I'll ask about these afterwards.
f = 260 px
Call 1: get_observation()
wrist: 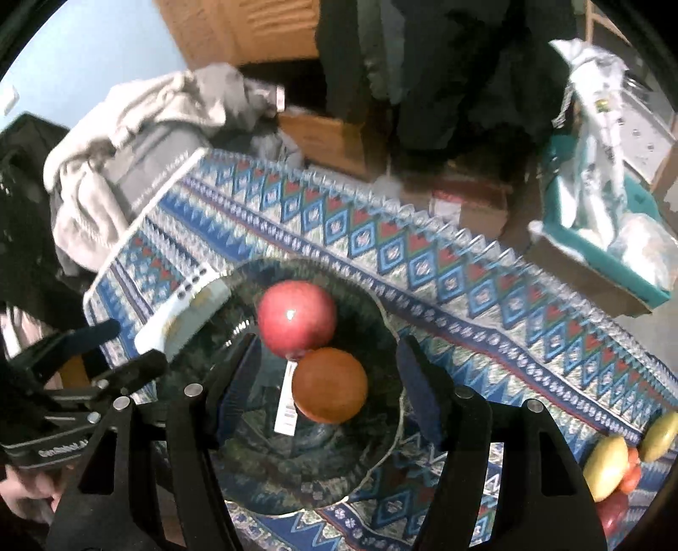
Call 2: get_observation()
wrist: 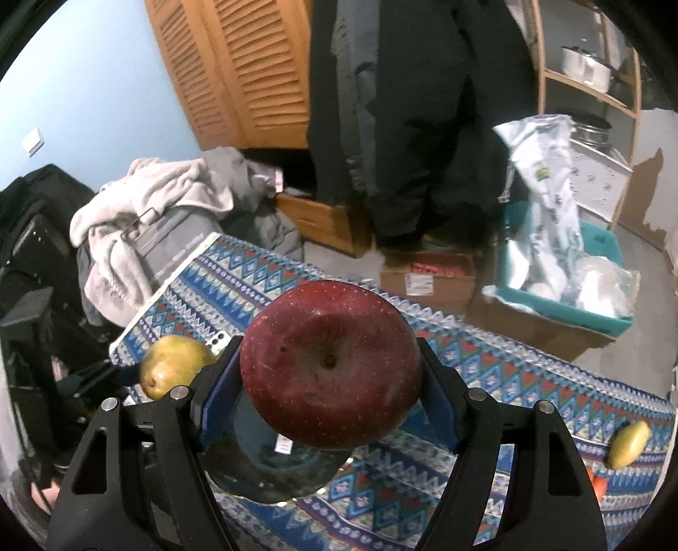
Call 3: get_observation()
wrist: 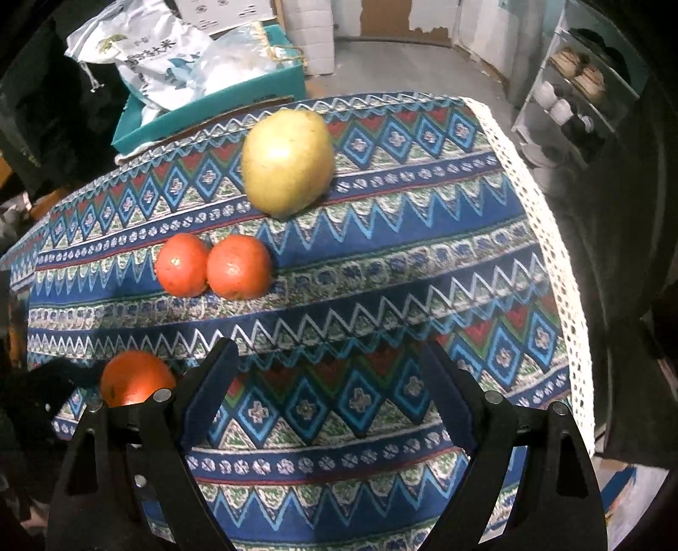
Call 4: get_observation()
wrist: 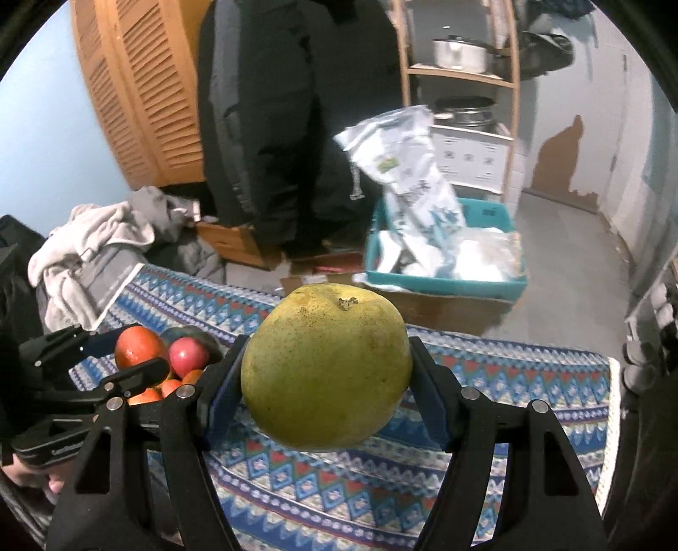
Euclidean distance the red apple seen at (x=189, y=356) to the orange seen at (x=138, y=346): 10 inches
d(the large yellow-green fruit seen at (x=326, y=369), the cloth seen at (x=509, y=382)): 14 inches
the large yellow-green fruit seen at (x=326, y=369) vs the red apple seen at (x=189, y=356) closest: the large yellow-green fruit
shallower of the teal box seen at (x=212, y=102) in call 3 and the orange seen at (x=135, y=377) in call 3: the orange
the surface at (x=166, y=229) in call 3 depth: 8 inches
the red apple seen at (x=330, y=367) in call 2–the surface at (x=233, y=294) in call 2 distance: 17 inches
